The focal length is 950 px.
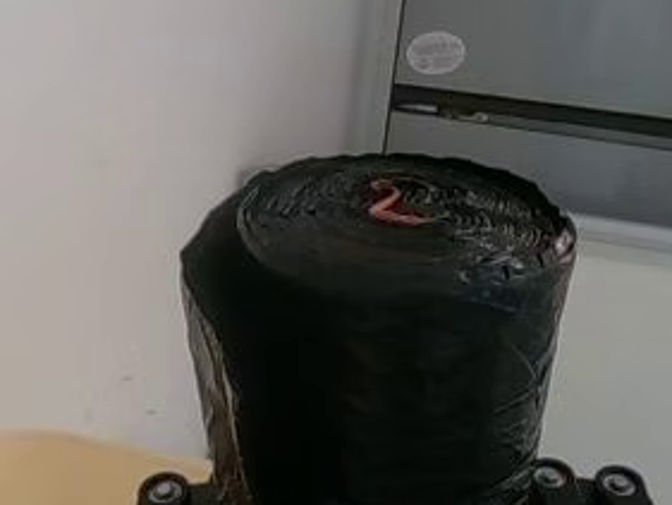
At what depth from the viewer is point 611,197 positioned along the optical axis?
1.05 m

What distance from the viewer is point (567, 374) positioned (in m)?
0.82

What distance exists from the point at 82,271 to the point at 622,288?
1.463 ft

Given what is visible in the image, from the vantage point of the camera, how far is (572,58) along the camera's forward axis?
1.05 m

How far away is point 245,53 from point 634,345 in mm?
419

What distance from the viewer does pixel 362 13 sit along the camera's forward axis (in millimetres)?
1056

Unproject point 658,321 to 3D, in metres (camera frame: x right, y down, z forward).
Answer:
(0.278, 0.060, 0.797)

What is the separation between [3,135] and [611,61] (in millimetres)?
704

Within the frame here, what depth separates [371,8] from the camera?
3.543ft

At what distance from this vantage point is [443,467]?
0.12 m

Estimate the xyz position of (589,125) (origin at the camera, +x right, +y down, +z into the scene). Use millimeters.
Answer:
(284, -141, 1056)

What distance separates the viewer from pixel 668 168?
40.71 inches

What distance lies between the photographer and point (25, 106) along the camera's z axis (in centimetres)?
57.4

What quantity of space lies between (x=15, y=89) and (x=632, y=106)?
70.2 centimetres

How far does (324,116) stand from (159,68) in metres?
0.32

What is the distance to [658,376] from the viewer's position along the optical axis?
2.635 feet

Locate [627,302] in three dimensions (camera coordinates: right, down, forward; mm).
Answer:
(252, 43, 803)

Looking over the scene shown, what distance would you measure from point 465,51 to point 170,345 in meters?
0.51
